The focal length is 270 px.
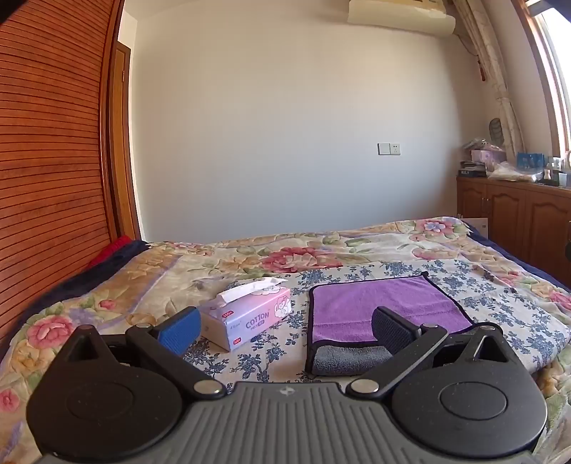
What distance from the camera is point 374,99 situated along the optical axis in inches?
63.15

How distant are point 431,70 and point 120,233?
7.525ft

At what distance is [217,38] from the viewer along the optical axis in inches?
58.24

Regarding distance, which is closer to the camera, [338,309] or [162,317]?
[338,309]

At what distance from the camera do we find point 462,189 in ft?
5.493

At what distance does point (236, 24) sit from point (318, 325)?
6.949 ft

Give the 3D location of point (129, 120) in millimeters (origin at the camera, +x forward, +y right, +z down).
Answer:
(1628, -1240, -985)

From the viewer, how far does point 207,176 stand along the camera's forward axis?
1.775m

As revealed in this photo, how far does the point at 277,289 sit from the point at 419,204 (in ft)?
5.606

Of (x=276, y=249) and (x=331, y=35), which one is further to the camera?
(x=331, y=35)

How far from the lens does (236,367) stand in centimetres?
34.6

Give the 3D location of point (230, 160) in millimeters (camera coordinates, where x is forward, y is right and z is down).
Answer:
(1746, -402, -600)

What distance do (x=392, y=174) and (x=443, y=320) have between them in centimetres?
157.7

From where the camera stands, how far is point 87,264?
2.339ft

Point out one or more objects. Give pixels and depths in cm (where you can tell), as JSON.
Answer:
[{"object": "blue-flowered sheet", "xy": [474, 281], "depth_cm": 51.6}, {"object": "purple towel", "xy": [375, 303]}, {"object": "pink tissue box", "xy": [249, 317], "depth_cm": 40.4}, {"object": "bed", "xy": [150, 275], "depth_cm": 71.5}, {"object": "white tissue", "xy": [249, 287], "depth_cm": 41.4}]

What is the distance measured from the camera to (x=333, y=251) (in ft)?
3.039

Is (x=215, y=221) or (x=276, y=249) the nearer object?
(x=276, y=249)

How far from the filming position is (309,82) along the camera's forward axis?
158.6cm
